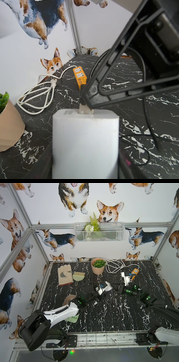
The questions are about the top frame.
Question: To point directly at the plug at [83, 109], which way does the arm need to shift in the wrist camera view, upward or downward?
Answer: Up

